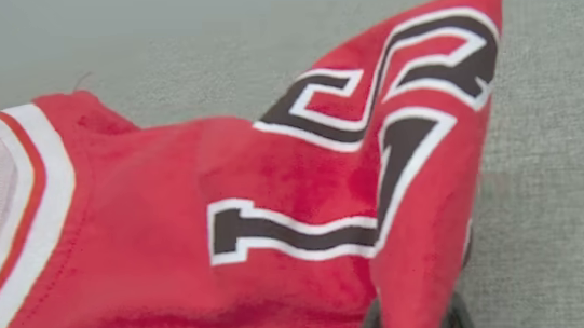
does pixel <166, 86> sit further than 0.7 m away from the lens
No

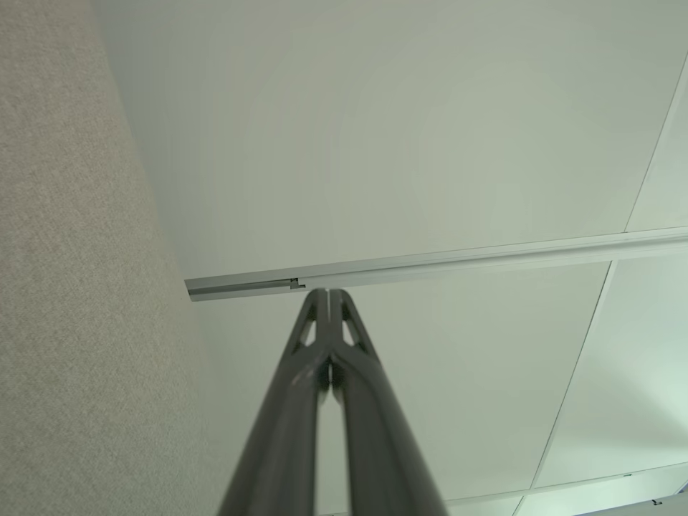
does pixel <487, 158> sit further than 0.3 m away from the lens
Yes

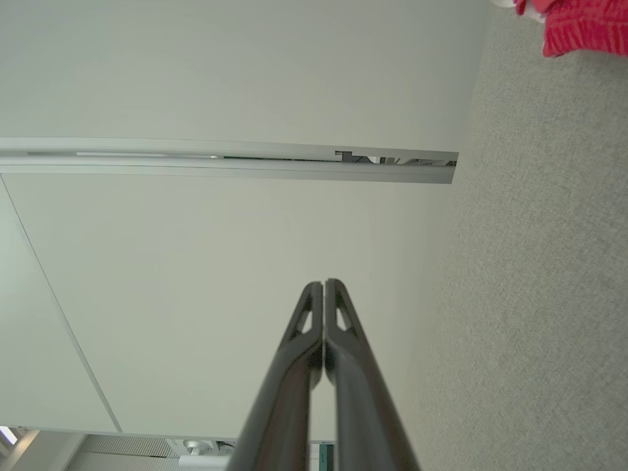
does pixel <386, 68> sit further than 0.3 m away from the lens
Yes

